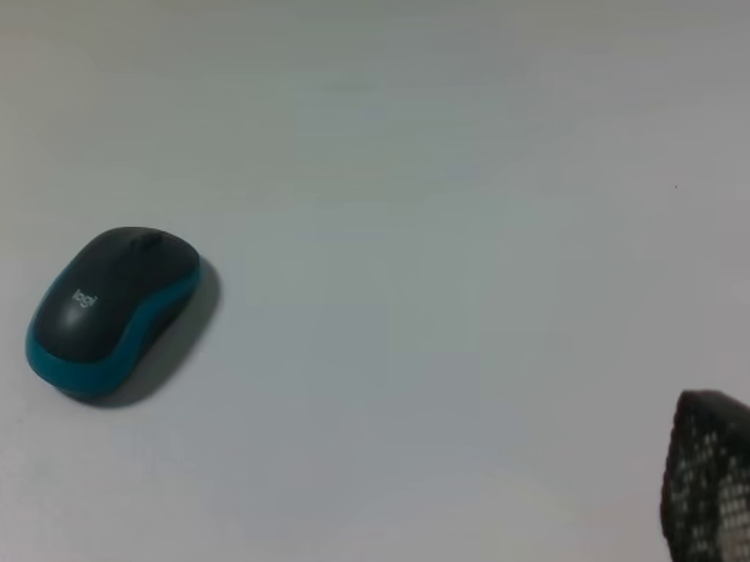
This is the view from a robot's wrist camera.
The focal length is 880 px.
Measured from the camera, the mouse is forty centimetres away.
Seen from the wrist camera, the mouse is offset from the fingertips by eight centimetres left.
